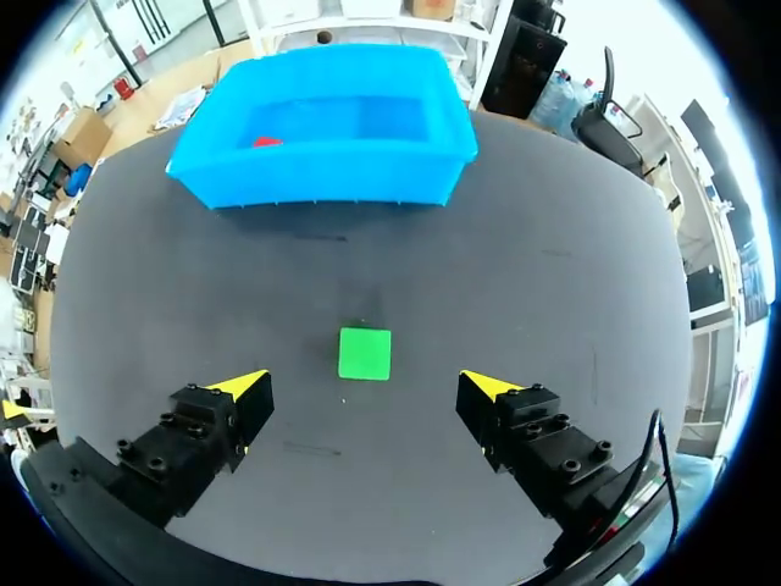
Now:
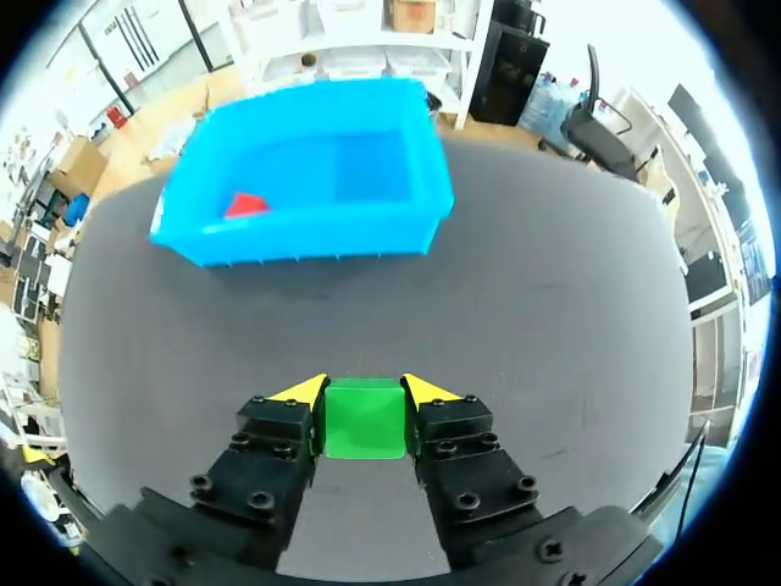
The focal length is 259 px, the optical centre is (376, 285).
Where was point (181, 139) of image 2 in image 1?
[189, 109]
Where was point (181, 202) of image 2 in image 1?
[197, 144]
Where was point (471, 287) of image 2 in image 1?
[487, 243]
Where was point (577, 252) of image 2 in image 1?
[587, 227]
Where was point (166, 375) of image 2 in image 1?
[161, 324]
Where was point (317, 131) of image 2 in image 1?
[339, 90]
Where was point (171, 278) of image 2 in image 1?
[177, 224]
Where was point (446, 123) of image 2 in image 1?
hidden
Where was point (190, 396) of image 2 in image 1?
[185, 345]
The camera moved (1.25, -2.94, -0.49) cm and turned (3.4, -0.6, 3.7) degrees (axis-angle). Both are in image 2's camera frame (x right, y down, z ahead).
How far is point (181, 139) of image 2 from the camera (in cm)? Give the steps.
Same point in image 1: (189, 109)
Lens distortion: too large to triangulate
Depth ≈ 95.1 cm
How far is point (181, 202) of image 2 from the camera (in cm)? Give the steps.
Same point in image 1: (197, 144)
Lens distortion: too large to triangulate
Depth ≈ 17.7 cm
